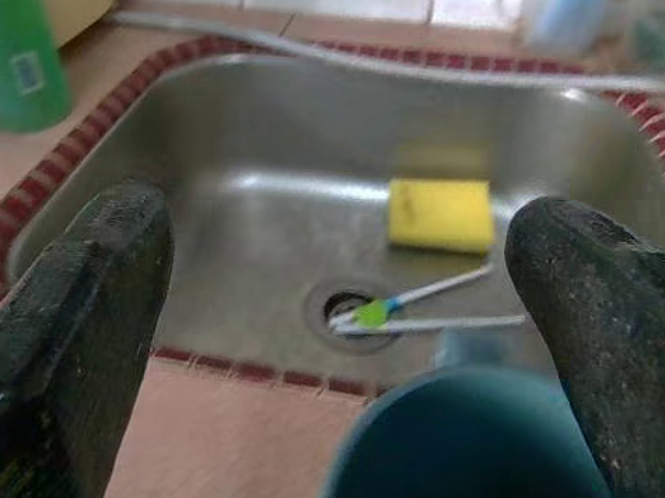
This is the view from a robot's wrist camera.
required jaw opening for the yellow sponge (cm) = 9.4
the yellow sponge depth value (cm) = 52.5
